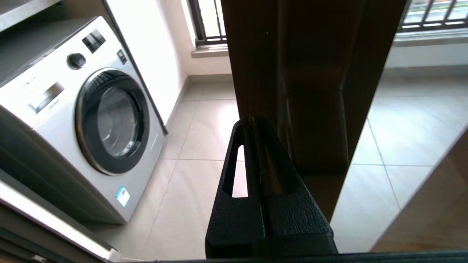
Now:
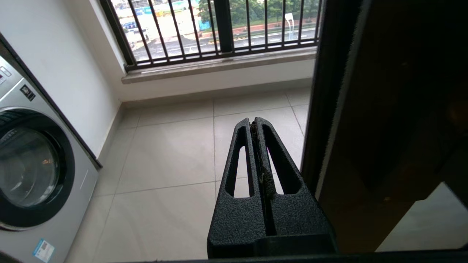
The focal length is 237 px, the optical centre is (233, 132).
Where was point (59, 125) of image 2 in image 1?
[141, 89]
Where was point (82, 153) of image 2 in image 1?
[155, 117]
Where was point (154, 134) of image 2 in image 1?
[216, 109]
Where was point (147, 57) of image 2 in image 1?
[218, 34]
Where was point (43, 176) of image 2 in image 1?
[125, 133]
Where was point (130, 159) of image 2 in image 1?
[193, 129]
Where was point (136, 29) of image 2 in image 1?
[211, 5]
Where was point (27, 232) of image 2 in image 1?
[113, 177]
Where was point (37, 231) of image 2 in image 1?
[119, 178]
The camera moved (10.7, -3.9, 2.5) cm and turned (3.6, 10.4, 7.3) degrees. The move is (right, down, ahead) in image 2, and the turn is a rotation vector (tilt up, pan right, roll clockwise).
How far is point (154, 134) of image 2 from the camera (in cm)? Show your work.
In image 1: (216, 109)
Lens distortion: small
Corrected for the turn = (216, 109) rotated by (-3.6, -10.4, -7.3) degrees = (170, 129)
Disparity in x = 170 - 154 = 16 px
Pixels from centre = 170 - 233 = -63 px
Depth = (focal length × move right - pixels from centre × move ahead) / disparity = (237 × 10.7 - (-63) × 2.5) / 16 = (2535.9 - (-157.5)) / 16 = 2693.4 / 16 = 168.3 cm
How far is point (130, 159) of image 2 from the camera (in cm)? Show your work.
In image 1: (193, 129)
Lens distortion: small
Corrected for the turn = (193, 129) rotated by (-3.6, -10.4, -7.3) degrees = (148, 152)
Disparity in x = 148 - 130 = 18 px
Pixels from centre = 148 - 233 = -85 px
Depth = (focal length × move right - pixels from centre × move ahead) / disparity = (237 × 10.7 - (-85) × 2.5) / 18 = (2535.9 - (-212.5)) / 18 = 2748.4 / 18 = 152.7 cm
